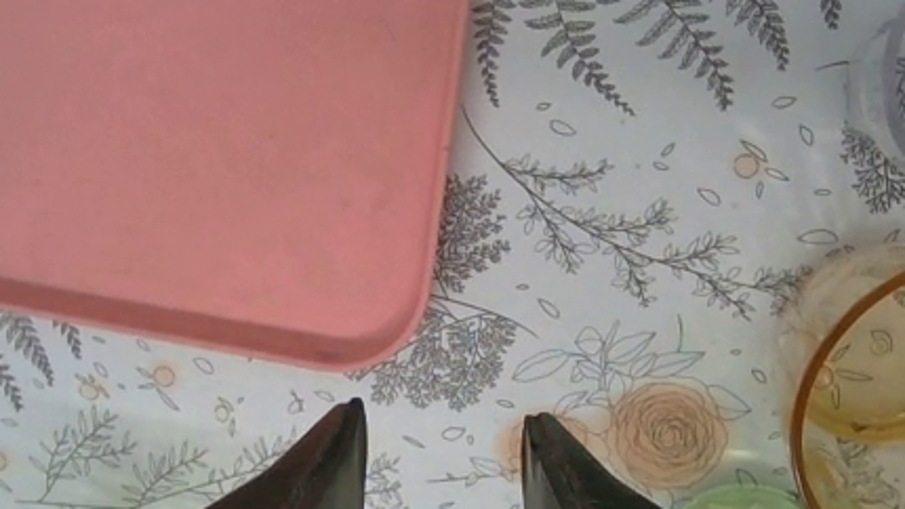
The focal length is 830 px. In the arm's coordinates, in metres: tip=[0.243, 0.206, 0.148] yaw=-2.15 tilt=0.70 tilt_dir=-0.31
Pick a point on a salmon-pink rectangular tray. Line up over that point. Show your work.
Salmon-pink rectangular tray: at (137, 93)
Where the gripper would land: (539, 302)
Offset right in the image ≈ -0.141 m
Offset up in the image ≈ 0.070 m
Image right, in the arm's axes = (cos(yaw), sin(yaw)) = (cos(-2.15), sin(-2.15)) = (-0.547, -0.837)
Image up, in the arm's axes = (-sin(yaw), cos(yaw)) = (0.837, -0.547)
Move = offset right * image right + offset up * image up = -0.141 * (-0.547, -0.837) + 0.070 * (0.837, -0.547) = (0.136, 0.080) m
New position = tip + move = (0.243, 0.206) + (0.136, 0.080) = (0.379, 0.286) m
Distance to move = sqrt(0.136^2 + 0.080^2) = 0.158 m
Lined up before the move (within 0.02 m)? 0.158 >= 0.02, so no
